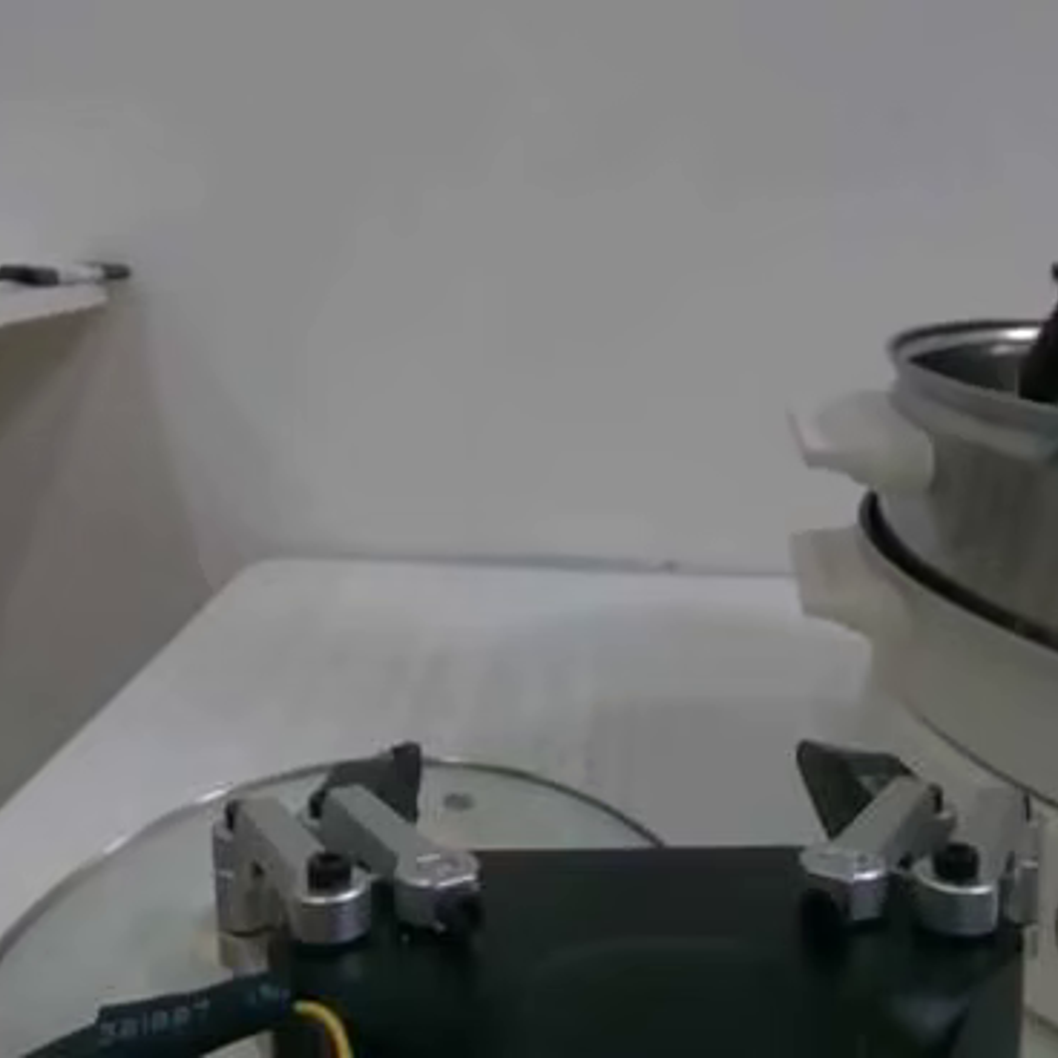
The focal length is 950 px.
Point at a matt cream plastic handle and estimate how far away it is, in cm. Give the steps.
Location: (858, 438)
Edges: (797, 442), (930, 442)
Size in pixels = 930 - 797 = 133 px
Actual size: about 4.6 cm
Distance = focal length * actual size / size in pixels = 950 * 4.6 / 133 = 32.9 cm
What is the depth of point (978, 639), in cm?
30.8
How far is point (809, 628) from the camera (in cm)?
63.8
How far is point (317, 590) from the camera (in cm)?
68.7
